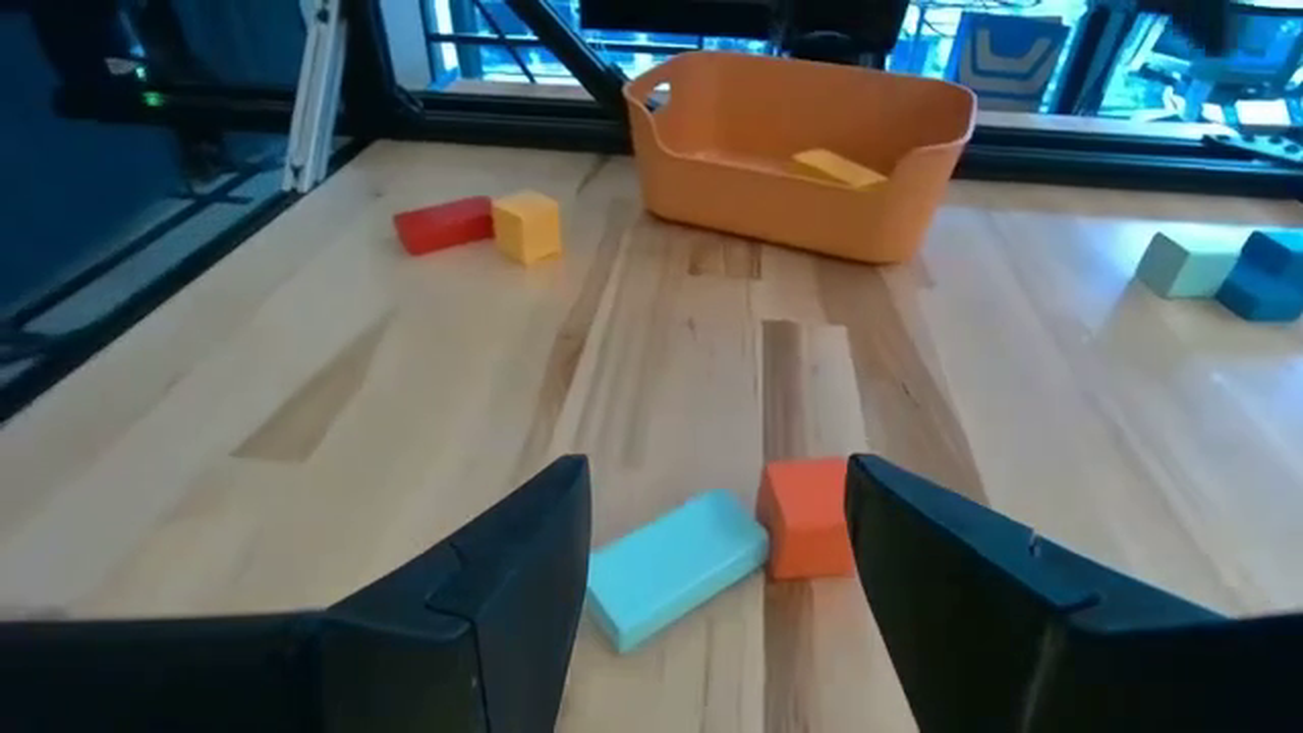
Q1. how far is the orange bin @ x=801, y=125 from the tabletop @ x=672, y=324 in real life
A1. 9.2 in

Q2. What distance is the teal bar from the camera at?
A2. 8.3 in

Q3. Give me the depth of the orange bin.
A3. 19.2 in

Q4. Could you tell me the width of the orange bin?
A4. 7.4 in

